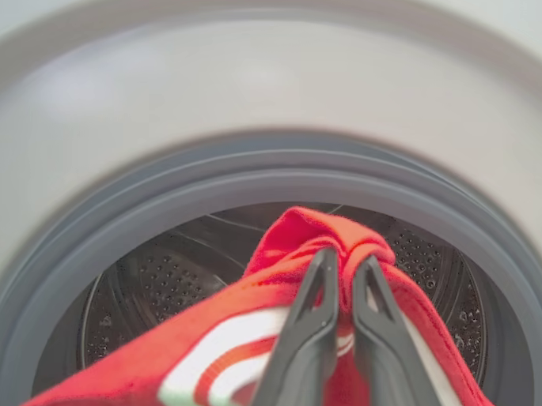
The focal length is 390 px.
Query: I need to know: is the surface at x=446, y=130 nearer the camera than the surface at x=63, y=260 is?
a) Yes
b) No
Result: a
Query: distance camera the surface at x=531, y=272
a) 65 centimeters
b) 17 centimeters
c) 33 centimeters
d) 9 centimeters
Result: b
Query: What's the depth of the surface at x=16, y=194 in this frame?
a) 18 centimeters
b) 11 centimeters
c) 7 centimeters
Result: a
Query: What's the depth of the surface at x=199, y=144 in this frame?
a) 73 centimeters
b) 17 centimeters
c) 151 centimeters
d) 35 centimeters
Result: b
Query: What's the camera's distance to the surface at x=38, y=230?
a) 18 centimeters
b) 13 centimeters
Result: a
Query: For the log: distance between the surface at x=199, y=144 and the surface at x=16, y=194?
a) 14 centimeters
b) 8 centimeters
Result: b
